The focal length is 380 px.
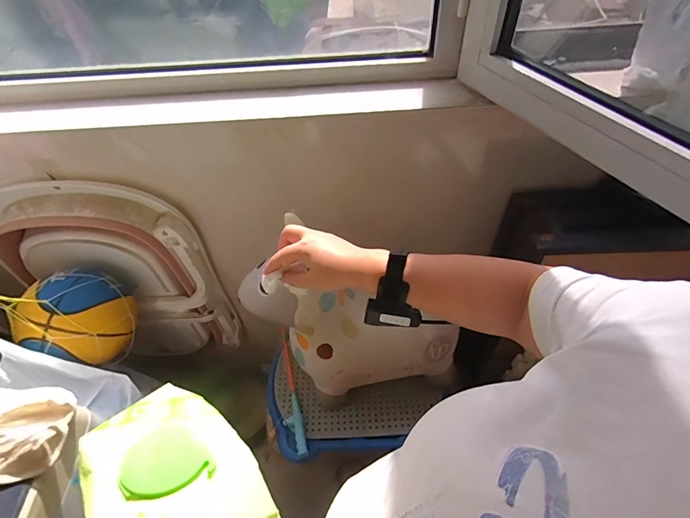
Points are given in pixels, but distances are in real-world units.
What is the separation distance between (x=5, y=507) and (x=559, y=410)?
56.6cm

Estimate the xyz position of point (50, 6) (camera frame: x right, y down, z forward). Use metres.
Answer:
(-0.671, -0.576, 0.869)

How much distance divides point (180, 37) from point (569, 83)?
1.29 meters

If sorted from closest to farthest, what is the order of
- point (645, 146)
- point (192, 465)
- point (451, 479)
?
point (451, 479) → point (192, 465) → point (645, 146)

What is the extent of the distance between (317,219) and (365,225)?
0.489ft

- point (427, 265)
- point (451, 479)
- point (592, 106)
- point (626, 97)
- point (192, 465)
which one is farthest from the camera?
point (626, 97)

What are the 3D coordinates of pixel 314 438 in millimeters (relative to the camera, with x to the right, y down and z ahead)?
(-76, 447, 953)

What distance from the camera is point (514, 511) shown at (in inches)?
8.08

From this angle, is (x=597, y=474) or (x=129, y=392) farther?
(x=129, y=392)

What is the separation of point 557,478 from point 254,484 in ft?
0.86

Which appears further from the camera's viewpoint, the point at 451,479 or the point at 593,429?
the point at 451,479

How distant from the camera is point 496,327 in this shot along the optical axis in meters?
0.42

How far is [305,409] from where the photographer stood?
1.01 meters

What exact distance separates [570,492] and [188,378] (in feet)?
4.58

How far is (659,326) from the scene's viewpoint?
22.3 cm

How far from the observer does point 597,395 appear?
21.6 centimetres

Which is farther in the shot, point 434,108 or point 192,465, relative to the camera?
point 434,108

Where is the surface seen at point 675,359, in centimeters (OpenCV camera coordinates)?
(17.7, 5.4, 20.4)

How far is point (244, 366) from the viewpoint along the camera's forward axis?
57.80 inches

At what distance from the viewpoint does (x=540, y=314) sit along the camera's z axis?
0.34 metres

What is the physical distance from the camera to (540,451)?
0.22m

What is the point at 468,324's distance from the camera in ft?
1.42

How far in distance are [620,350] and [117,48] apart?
4.999 feet
